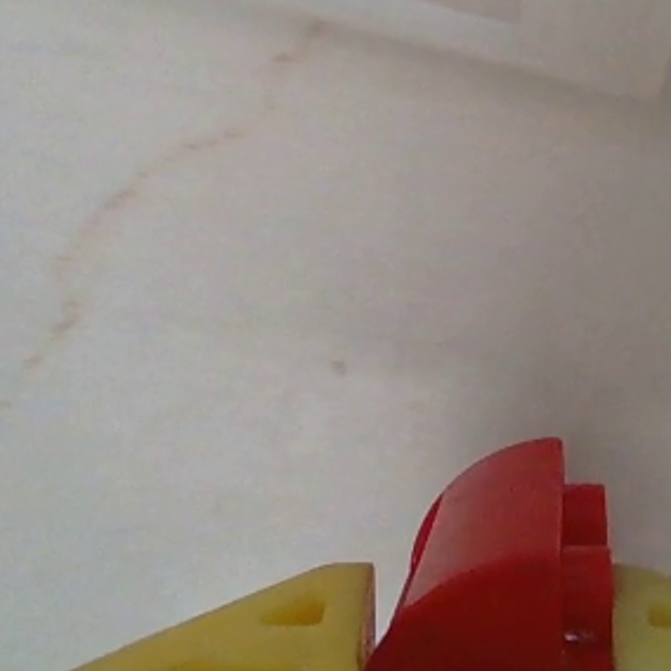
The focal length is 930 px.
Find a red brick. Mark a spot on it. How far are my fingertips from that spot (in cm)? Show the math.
Where the fingertips would meet: at (488, 617), depth ~ 9.4 cm
Red brick: at (494, 665), depth ~ 7.3 cm
Forward = object depth - fingertip depth = 7.3 - 9.4 = -2.1 cm
Right of the fingertips ~ 0.0 cm
Down from the fingertips ~ -0.4 cm
Distance = sqrt(forward**2 + right**2 + down**2) = sqrt((-2.1)**2 + 0.0**2 + (-0.4)**2) = 2.1 cm
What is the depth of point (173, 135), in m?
0.133
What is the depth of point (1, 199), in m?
0.140
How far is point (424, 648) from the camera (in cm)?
7.3
